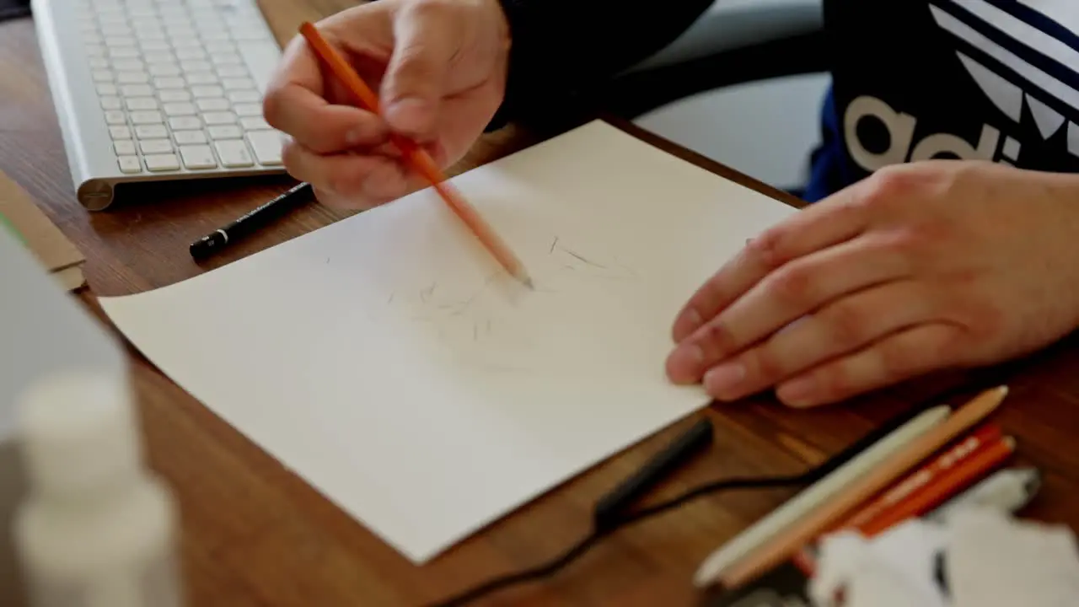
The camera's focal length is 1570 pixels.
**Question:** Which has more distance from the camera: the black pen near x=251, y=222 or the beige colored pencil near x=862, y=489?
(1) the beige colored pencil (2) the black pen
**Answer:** 2

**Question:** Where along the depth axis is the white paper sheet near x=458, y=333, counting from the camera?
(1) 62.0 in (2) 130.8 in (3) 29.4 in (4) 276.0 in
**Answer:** 3

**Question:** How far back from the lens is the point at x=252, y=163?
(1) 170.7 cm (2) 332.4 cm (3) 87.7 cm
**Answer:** 3

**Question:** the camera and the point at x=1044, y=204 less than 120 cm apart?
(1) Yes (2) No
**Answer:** 1

